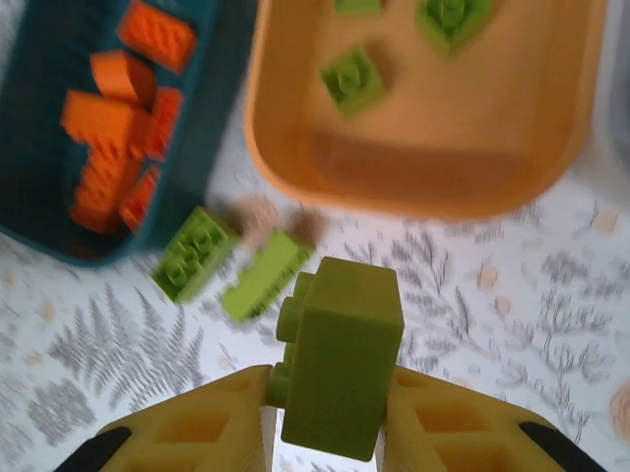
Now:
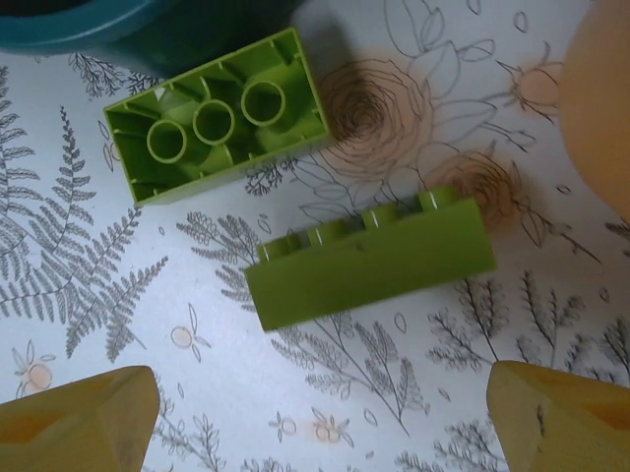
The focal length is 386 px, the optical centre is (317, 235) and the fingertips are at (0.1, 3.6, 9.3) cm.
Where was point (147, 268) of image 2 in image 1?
[194, 337]
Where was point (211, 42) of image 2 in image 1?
[174, 225]
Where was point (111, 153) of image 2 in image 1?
[162, 296]
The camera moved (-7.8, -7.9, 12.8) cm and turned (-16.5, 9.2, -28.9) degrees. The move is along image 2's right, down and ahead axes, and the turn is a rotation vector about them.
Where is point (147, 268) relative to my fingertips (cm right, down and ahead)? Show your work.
Match in image 1: (194, 337)
Lens distortion: small
Without the rotation = (194, 337) rotated by (16.5, -9.2, 28.9) degrees = (116, 139)
Disparity in y = 139 - 268 = -129 px
Pixels from centre = 139 - 235 = -96 px
Depth = (focal length * move down - pixels from centre * move ahead) / disparity = (386 * (-7.9) - (-96) * 12.8) / (-129) = (-3049.4 - (-1228.8)) / (-129) = -1820.6 / (-129) = 14.1 cm
Right of the camera = (x - centre x) * depth / focal length = (147 - 317) * 14.1 / 386 = -6.2 cm
Down from the camera = (y - centre y) * depth / focal length = (268 - 235) * 14.1 / 386 = 1.2 cm
From the fingertips = (right, down, depth) - fingertips = (-6.2, 1.2, 14.1) - (0.1, 3.6, 9.3) = (-6.3, -2.4, 4.8) cm
If I closed now, would that point be between the fingertips? no
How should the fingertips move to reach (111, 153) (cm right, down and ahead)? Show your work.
Match in image 1: (162, 296)
Lens distortion: small
Without the rotation = (162, 296) rotated by (16.5, -9.2, 28.9) degrees = (99, 80)
Disparity in y = 80 - 153 = -73 px
Pixels from centre = 80 - 235 = -155 px
Depth = (focal length * move down - pixels from centre * move ahead) / disparity = (386 * (-7.9) - (-155) * 12.8) / (-73) = (-3049.4 - (-1984)) / (-73) = -1065.4 / (-73) = 14.6 cm
Right of the camera = (x - centre x) * depth / focal length = (111 - 317) * 14.6 / 386 = -7.8 cm
Down from the camera = (y - centre y) * depth / focal length = (153 - 235) * 14.6 / 386 = -3.1 cm
From the fingertips = (right, down, depth) - fingertips = (-7.8, -3.1, 14.6) - (0.1, 3.6, 9.3) = (-7.9, -6.7, 5.3) cm
If I closed now, would that point be between the fingertips? no
